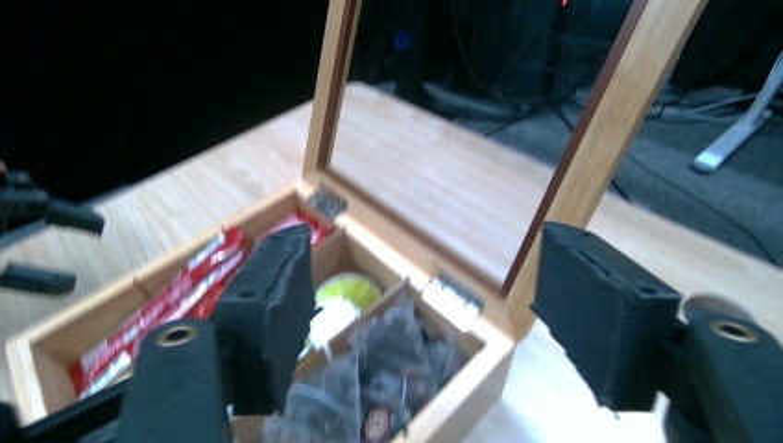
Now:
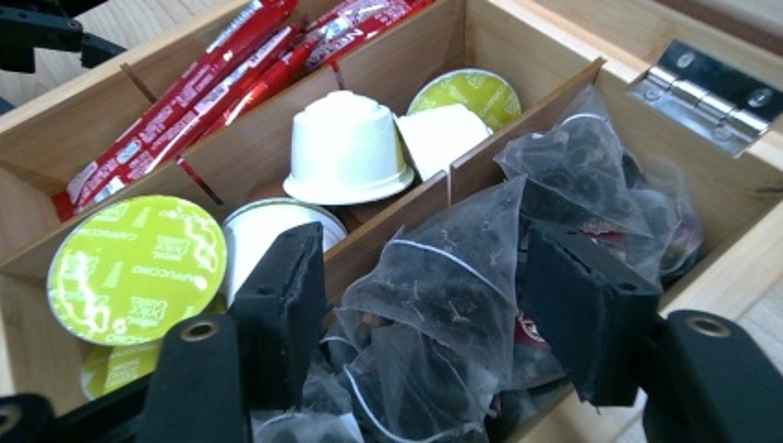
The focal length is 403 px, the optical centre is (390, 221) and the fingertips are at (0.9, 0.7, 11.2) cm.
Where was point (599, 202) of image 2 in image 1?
[407, 356]
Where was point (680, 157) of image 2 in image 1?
[449, 328]
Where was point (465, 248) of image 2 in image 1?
[334, 387]
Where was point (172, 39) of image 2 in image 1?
[167, 258]
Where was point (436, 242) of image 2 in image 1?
[318, 384]
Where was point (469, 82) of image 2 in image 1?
[348, 280]
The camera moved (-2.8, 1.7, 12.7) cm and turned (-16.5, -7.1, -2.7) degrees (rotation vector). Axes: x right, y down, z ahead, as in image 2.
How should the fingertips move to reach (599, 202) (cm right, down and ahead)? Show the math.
In image 1: (407, 356)
Lens distortion: small
Without the rotation = (407, 356) rotated by (16.5, 7.1, 2.7) degrees = (452, 238)
Parallax in x = 452 - 599 = -147 px
Pixels from centre = 452 - 390 = 62 px
Depth = (focal length * move right - pixels from centre * move ahead) / parallax = (403 * (-2.8) - 62 * 12.7) / (-147) = (-1128.4 - 787.4) / (-147) = -1915.8 / (-147) = 13.0 cm
Right of the camera = (x - centre x) * depth / focal length = (599 - 390) * 13.0 / 403 = 6.7 cm
Down from the camera = (y - centre y) * depth / focal length = (202 - 221) * 13.0 / 403 = -0.6 cm
Offset = (right, down, depth) - fingertips = (6.7, -0.6, 13.0) - (0.9, 0.7, 11.2) = (5.8, -1.3, 1.8) cm
Between the fingers? no
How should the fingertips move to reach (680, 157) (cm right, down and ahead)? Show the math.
In image 1: (449, 328)
Lens distortion: small
Without the rotation = (449, 328) rotated by (16.5, 7.1, 2.7) degrees = (496, 214)
Parallax in x = 496 - 680 = -184 px
Pixels from centre = 496 - 390 = 106 px
Depth = (focal length * move right - pixels from centre * move ahead) / parallax = (403 * (-2.8) - 106 * 12.7) / (-184) = (-1128.4 - 1346.2) / (-184) = -2474.6 / (-184) = 13.4 cm
Right of the camera = (x - centre x) * depth / focal length = (680 - 390) * 13.4 / 403 = 9.6 cm
Down from the camera = (y - centre y) * depth / focal length = (157 - 221) * 13.4 / 403 = -2.1 cm
Offset = (right, down, depth) - fingertips = (9.6, -2.1, 13.4) - (0.9, 0.7, 11.2) = (8.7, -2.8, 2.2) cm
Between the fingers? no
